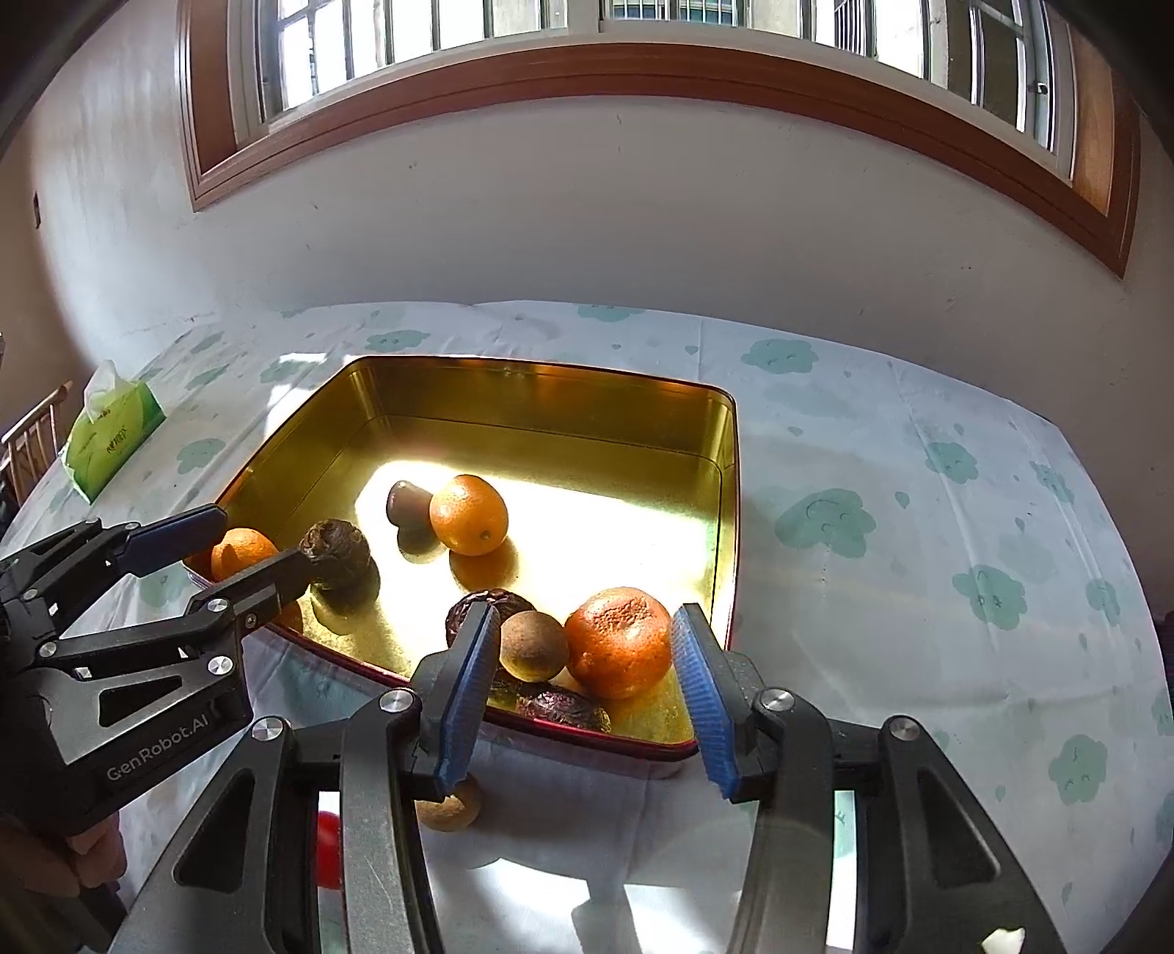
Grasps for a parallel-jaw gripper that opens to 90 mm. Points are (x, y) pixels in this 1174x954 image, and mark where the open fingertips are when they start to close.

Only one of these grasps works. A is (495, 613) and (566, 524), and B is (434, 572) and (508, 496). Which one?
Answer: B

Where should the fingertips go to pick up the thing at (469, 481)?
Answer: [[418, 550], [530, 514]]

